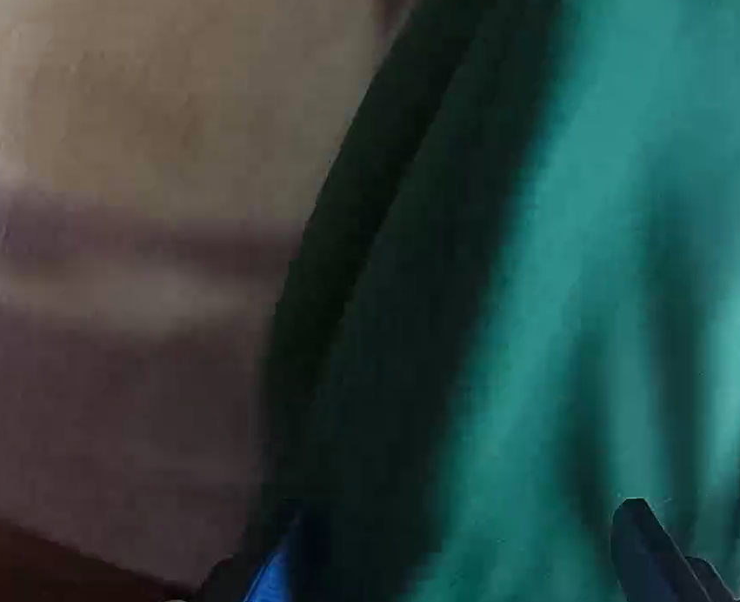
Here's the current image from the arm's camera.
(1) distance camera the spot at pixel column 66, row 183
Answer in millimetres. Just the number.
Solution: 135
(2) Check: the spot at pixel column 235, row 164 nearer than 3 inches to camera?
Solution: No
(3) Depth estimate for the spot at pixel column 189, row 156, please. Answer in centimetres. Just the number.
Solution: 14.7
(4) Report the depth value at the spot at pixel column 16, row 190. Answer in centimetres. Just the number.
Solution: 12.9
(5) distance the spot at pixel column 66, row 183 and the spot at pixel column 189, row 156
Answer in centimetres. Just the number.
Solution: 3.8
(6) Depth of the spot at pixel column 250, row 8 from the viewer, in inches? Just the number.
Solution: 6.1
